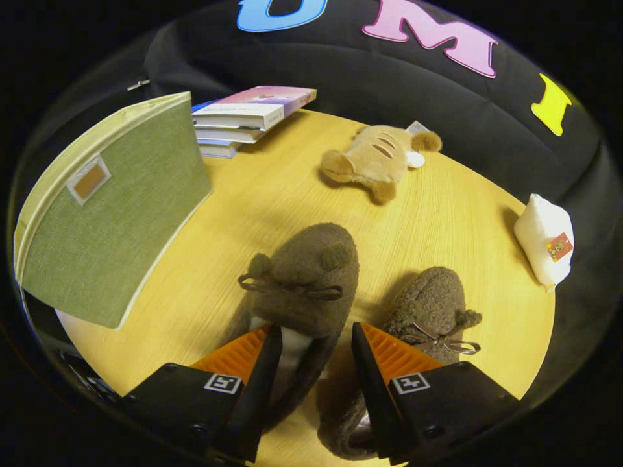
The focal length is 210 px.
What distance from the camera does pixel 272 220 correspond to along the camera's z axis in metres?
0.25

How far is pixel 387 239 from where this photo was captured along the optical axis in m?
0.24

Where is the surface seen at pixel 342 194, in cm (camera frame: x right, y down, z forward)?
(4.2, -6.1, 28.7)

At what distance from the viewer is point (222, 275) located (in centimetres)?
20.2

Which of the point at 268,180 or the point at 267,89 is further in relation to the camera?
the point at 267,89

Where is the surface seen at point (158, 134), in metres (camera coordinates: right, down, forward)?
(-0.151, -0.113, 0.146)

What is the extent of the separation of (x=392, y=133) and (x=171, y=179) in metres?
0.34

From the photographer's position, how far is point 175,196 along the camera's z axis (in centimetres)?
20.8

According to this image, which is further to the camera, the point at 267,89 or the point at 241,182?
the point at 267,89

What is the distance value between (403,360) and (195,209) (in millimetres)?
285

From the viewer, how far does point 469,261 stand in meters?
0.23

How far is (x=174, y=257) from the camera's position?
0.689 feet

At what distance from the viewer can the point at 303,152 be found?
350mm

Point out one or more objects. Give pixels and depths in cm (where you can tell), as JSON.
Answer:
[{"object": "white pouch", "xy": [544, 240]}, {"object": "wooden counter", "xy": [263, 194], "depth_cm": 27.7}, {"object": "tan plush toy", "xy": [378, 159], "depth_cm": 27.4}, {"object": "green fabric storage box", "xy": [114, 207]}]

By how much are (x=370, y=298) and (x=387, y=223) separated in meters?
0.12

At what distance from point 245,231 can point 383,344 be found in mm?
196

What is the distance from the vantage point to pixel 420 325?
0.12m

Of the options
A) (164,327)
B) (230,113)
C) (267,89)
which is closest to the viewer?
(164,327)
